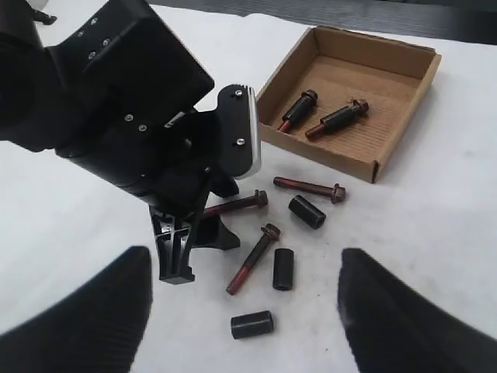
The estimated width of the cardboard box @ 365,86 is 0.156 meters.
